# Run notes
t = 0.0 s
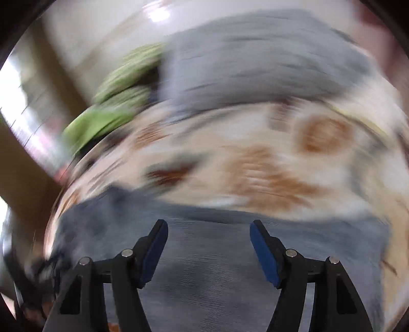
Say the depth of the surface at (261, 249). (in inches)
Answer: approx. 3.5 inches
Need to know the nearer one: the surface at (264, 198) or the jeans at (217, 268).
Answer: the jeans at (217, 268)
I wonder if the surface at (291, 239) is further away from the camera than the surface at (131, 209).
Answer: no
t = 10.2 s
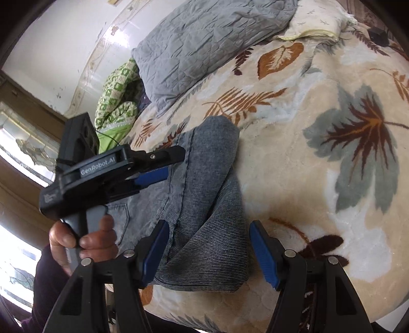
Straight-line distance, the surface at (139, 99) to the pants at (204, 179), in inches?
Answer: approx. 28.6 inches
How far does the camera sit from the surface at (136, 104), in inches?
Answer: approx. 25.7 inches
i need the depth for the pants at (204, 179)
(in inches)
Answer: approx. 6.4 inches
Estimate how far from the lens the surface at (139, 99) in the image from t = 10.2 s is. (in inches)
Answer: approx. 26.0 inches
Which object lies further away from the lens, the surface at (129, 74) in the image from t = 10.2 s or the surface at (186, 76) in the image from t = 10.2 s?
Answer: the surface at (129, 74) in the image from t = 10.2 s
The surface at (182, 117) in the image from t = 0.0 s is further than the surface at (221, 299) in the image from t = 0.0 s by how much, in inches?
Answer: approx. 12.0 inches
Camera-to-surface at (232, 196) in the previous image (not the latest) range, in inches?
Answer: approx. 8.6 inches
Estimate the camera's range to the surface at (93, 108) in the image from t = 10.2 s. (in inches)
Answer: approx. 35.8 inches
